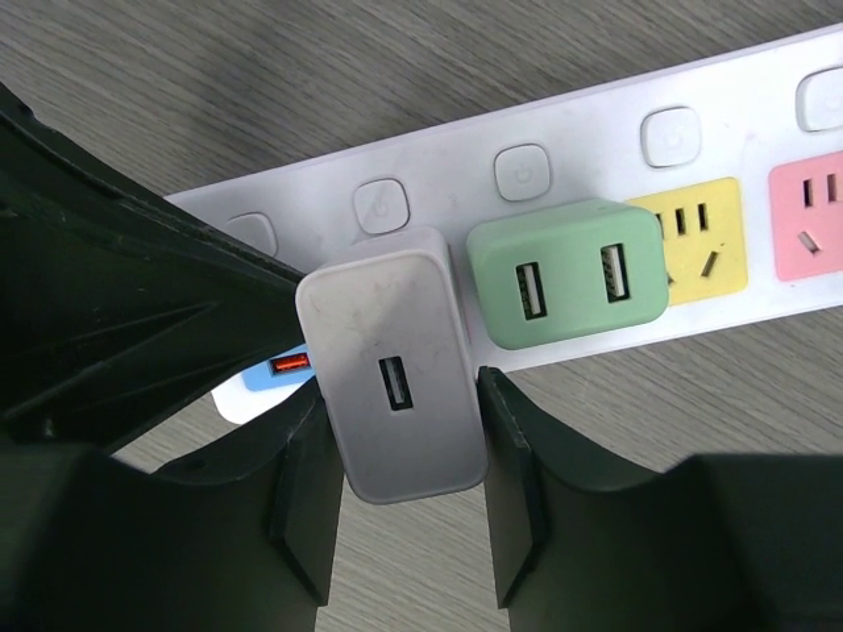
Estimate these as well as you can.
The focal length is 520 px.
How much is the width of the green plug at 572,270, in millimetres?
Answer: About 44 mm, judging by the image.
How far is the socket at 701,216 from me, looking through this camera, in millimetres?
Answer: I'd say 149 mm.
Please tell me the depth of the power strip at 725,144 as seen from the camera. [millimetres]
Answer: It's roughly 141 mm from the lens.
